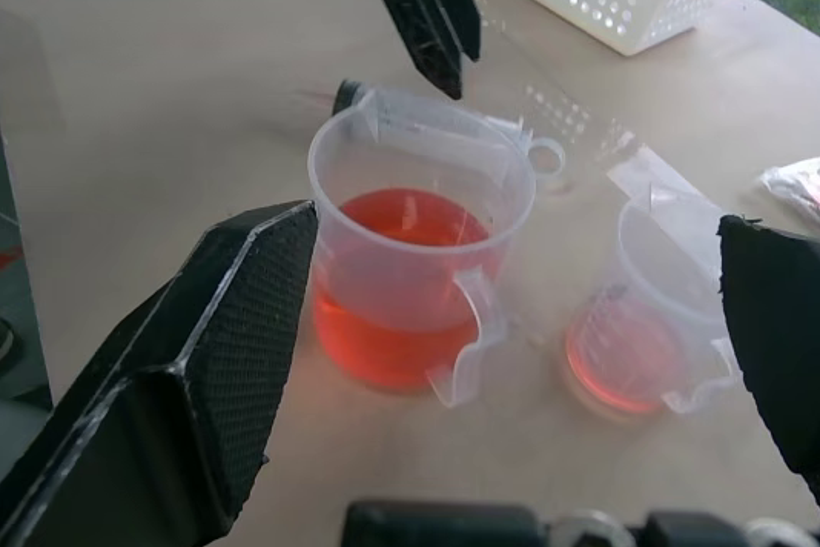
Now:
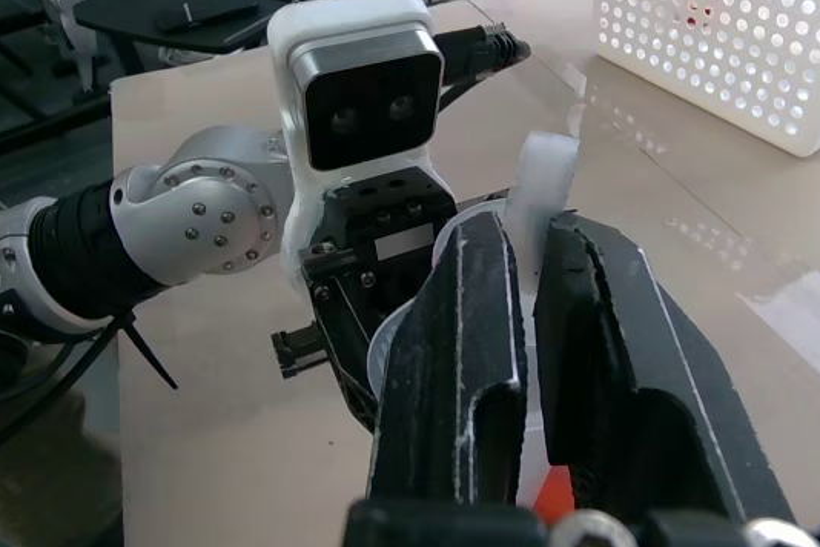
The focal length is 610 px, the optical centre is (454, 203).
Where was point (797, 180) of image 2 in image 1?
[622, 70]
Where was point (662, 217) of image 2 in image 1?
[517, 83]
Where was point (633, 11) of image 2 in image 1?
out of view
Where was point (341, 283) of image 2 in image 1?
moved
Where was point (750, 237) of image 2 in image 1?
[584, 103]
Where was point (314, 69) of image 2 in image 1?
out of view
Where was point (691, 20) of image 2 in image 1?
out of view
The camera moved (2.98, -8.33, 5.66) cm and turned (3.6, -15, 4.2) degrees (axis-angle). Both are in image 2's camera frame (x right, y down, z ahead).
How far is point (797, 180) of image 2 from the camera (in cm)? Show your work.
Same point in image 1: (622, 70)
Lens distortion: small
Without the rotation = (622, 70) rotated by (-3.6, 15, -4.2) degrees = (798, 78)
Shift in y = 78 - 180 = -102 px
Pixels from centre = 78 - 203 = -125 px
Depth = (focal length * move down - pixels from centre * move ahead) / shift = (610 * (-8.33) - (-125) * 5.66) / (-102) = (-5081.3 - (-707.5)) / (-102) = -4373.8 / (-102) = 42.9 cm
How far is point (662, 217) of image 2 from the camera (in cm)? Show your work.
Same point in image 1: (517, 83)
Lens distortion: small
Without the rotation = (517, 83) rotated by (-3.6, 15, -4.2) degrees = (677, 106)
Shift in y = 106 - 217 = -111 px
Pixels from centre = 106 - 203 = -97 px
Depth = (focal length * move down - pixels from centre * move ahead) / shift = (610 * (-8.33) - (-97) * 5.66) / (-111) = (-5081.3 - (-549.02)) / (-111) = -4532.28 / (-111) = 40.8 cm
